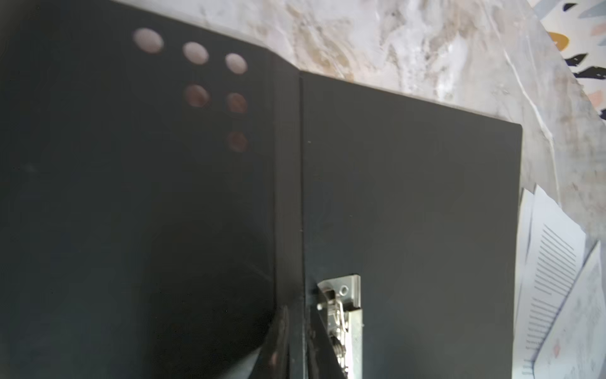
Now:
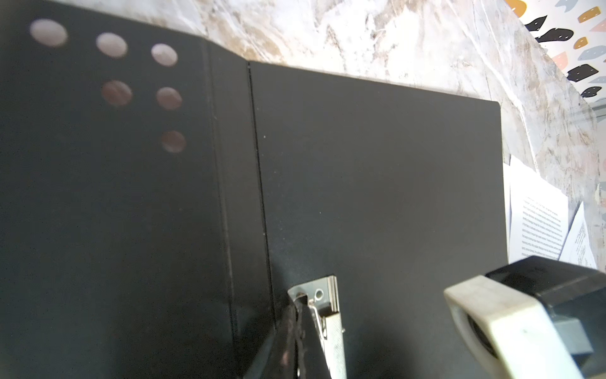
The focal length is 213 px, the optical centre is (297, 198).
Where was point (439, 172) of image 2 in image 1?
[470, 190]
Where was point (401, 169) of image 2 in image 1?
[438, 183]
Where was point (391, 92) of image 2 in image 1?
[438, 111]
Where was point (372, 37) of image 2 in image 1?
[426, 58]
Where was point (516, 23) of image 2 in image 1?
[557, 57]
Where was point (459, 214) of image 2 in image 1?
[483, 233]
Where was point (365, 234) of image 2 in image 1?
[401, 237]
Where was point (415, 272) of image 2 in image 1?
[439, 279]
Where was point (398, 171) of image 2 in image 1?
[435, 184]
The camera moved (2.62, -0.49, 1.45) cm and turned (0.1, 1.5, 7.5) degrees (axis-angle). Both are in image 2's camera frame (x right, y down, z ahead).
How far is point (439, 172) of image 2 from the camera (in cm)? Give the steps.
Same point in image 1: (470, 190)
Lens distortion: small
With the camera's turn undone = (470, 190) rotated by (-0.1, -1.5, -7.5) degrees = (458, 169)
Parallax in x = 458 - 439 = 19 px
Pixels from centre = 458 - 297 = 161 px
Depth = (focal length * move right - pixels from centre * move ahead) / parallax = (213 * 2.62 - 161 * 1.45) / 19 = (558.06 - 233.45) / 19 = 324.61 / 19 = 17.1 cm
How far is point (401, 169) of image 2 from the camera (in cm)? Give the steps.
Same point in image 1: (438, 183)
Lens distortion: small
With the camera's turn undone = (438, 183) rotated by (-0.1, -1.5, -7.5) degrees = (427, 166)
Parallax in x = 427 - 401 = 26 px
Pixels from centre = 427 - 297 = 130 px
Depth = (focal length * move right - pixels from centre * move ahead) / parallax = (213 * 2.62 - 130 * 1.45) / 26 = (558.06 - 188.5) / 26 = 369.56 / 26 = 14.2 cm
